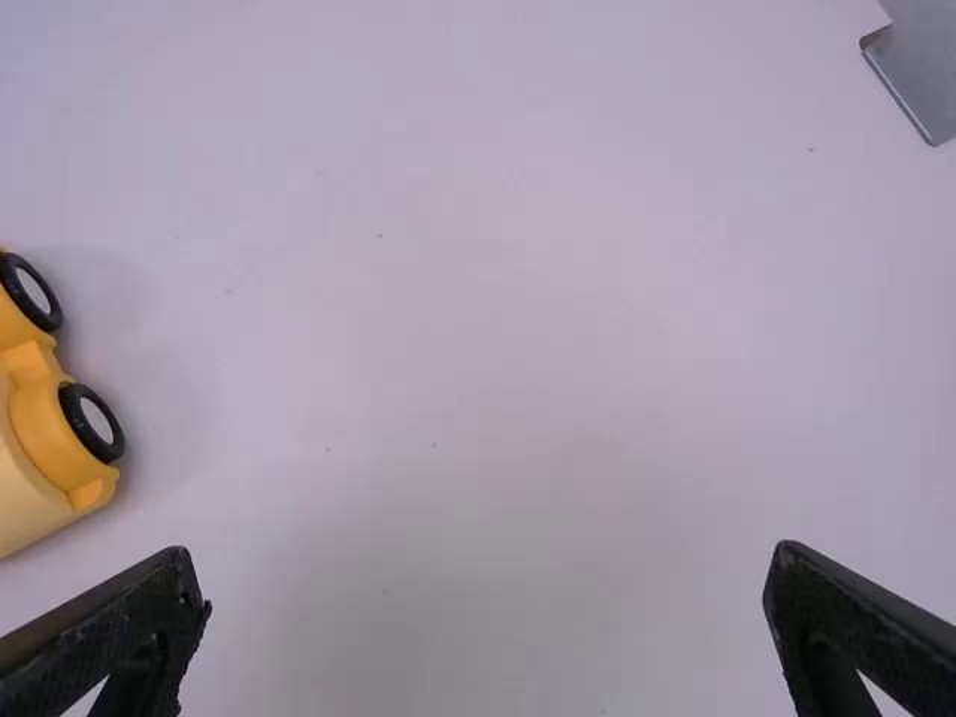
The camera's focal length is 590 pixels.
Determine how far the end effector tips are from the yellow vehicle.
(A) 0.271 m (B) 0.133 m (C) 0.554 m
B
